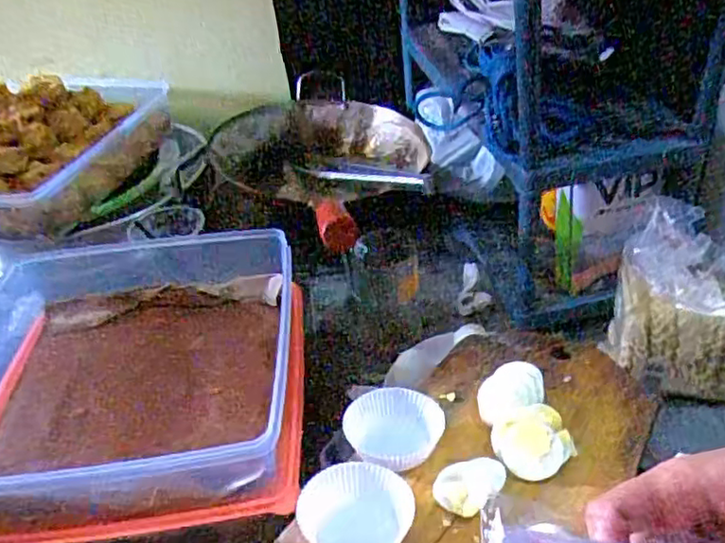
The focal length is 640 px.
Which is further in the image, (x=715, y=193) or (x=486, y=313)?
(x=486, y=313)

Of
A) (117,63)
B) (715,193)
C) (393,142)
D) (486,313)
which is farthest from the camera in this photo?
(117,63)

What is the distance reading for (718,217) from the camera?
667 millimetres

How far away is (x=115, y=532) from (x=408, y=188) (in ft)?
1.538

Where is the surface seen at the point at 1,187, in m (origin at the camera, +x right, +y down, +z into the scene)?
(-0.417, -0.097, 0.775)

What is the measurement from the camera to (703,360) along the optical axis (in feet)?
1.980

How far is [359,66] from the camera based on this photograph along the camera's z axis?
106.0cm

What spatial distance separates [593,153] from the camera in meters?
0.646

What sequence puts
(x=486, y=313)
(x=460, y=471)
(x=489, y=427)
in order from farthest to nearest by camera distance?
(x=486, y=313), (x=489, y=427), (x=460, y=471)

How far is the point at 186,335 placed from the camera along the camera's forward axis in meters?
0.677

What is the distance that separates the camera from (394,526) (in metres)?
0.389

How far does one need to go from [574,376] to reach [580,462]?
95 millimetres

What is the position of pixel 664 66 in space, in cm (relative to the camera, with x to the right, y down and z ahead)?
(29.6, -20.1, 60.9)

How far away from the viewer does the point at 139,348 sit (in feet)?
2.200

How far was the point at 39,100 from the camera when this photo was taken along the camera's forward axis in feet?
2.882

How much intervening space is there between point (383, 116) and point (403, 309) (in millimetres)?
368

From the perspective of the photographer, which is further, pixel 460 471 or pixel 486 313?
pixel 486 313

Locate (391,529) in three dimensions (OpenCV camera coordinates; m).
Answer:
(0.018, 0.155, 0.388)

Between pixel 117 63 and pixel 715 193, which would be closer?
pixel 715 193

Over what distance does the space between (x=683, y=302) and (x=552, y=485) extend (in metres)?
0.264

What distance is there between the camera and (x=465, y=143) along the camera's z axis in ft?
2.771

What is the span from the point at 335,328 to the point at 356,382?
3.18 inches

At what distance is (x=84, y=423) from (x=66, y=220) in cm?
31.6
